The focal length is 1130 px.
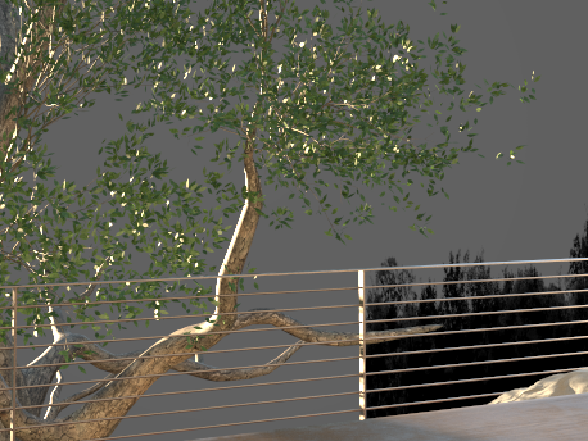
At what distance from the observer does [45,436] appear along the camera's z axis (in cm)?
1158

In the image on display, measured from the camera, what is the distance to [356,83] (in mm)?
7891

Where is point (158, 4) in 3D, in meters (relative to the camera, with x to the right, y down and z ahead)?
(-0.98, -1.57, 8.15)

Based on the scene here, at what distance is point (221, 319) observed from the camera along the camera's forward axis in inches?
446

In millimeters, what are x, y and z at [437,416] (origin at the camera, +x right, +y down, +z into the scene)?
(141, 192, 1139)

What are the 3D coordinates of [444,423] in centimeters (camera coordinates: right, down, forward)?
(14, 19, 110)

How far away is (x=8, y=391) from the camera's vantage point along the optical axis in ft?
36.6

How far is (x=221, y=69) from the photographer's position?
8.99 meters

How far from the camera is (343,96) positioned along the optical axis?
27.0 ft

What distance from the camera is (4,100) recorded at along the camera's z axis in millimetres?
12809

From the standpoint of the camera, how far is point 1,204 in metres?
8.41

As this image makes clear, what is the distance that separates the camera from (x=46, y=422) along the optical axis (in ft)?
38.2
